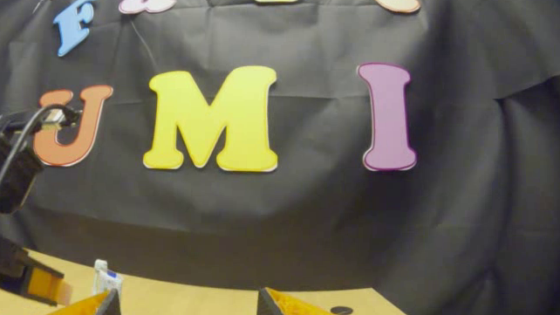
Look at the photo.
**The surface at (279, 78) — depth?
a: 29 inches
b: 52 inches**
a

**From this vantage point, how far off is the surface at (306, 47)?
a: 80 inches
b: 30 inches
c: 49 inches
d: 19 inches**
b

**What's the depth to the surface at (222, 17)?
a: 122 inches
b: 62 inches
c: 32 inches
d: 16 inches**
c

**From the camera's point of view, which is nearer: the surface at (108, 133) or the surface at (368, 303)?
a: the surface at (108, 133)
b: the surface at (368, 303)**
b

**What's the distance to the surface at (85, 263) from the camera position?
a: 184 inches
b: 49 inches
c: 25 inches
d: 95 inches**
c

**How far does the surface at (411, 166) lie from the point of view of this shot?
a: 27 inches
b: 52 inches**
a

